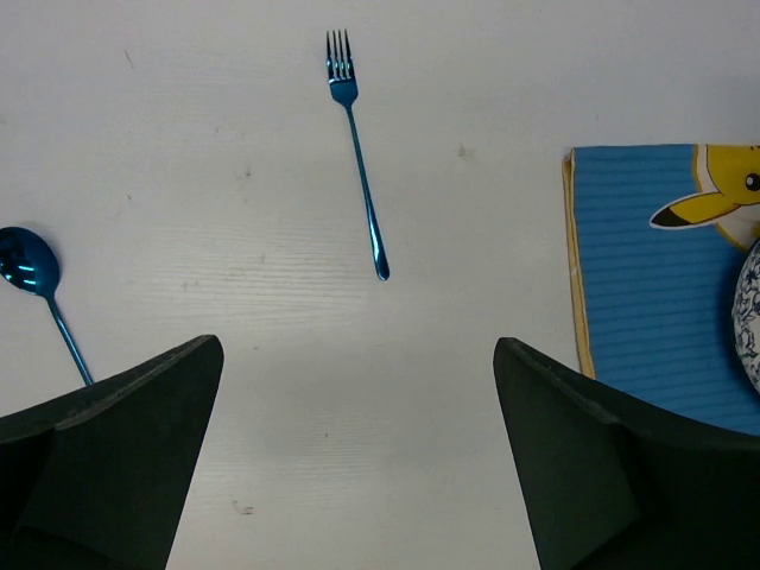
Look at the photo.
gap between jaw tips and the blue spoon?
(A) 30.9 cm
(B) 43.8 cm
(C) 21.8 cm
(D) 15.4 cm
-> (A) 30.9 cm
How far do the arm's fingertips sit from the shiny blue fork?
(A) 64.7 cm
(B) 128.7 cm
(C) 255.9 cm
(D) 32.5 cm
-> (D) 32.5 cm
